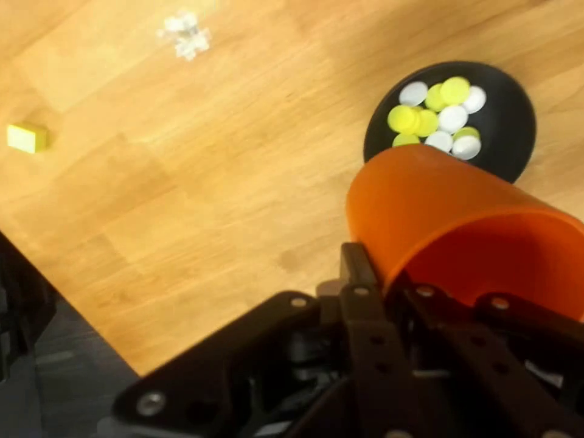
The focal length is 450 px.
I'm wondering how far the spot at (85, 45) is from the spot at (361, 194). In inches, please.

18.4

How far do you reckon the spot at (88, 143) is from the spot at (34, 91), in inches?

3.4

What's the straight distance from the spot at (392, 389) over to the spot at (81, 361), in inches?

86.4

When you look at this picture and think about how far things are from the camera, which would you say is nearer, the spot at (531, 393) or the spot at (88, 143)?

spot at (531, 393)

I'd like to know which is nearer the camera: the spot at (392, 389) or the spot at (85, 45).

spot at (392, 389)

How far away from the viewer does the spot at (361, 194) sit, in inches?

7.3

Figure out the depth difference between the spot at (81, 361) and the closer spot at (34, 91)
In inches, please.

55.6

